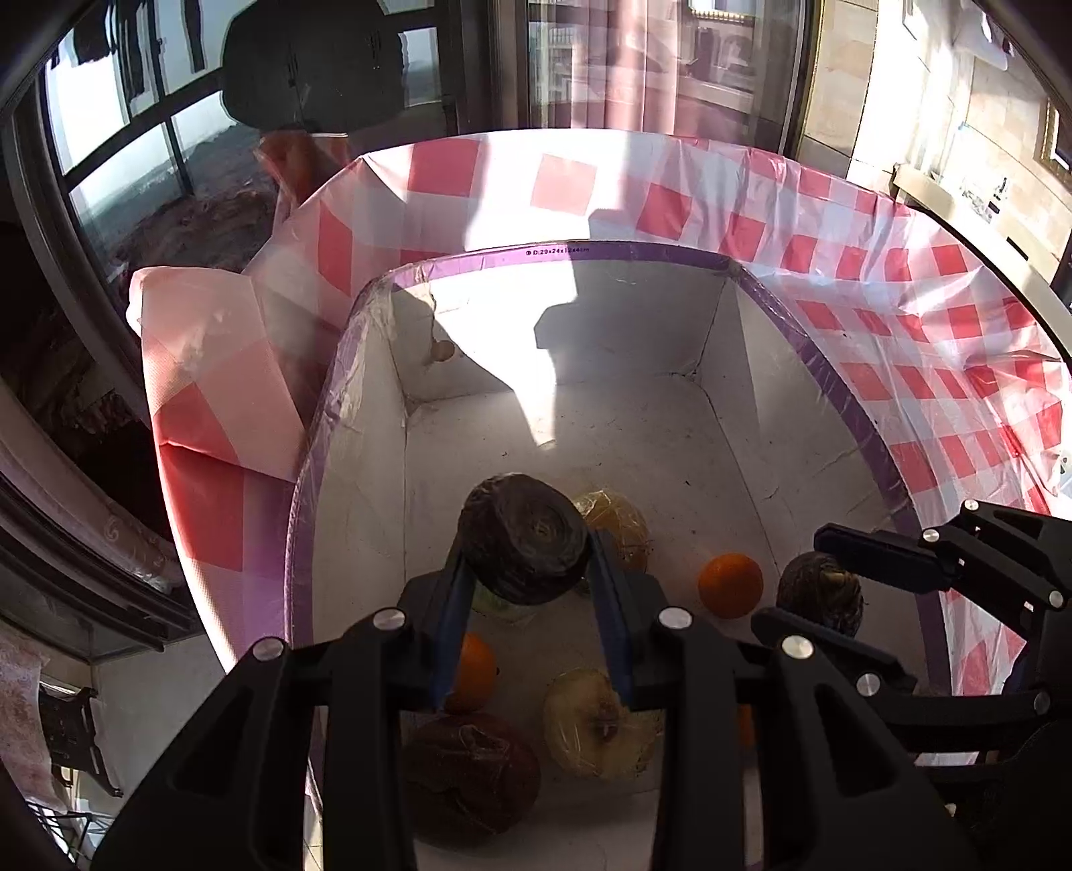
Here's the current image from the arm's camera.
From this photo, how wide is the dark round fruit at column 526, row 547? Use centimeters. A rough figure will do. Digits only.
4

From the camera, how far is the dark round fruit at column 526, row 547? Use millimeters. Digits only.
101

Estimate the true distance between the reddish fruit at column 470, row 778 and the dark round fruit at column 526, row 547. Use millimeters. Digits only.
115

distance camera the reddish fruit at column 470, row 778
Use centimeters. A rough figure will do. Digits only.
13

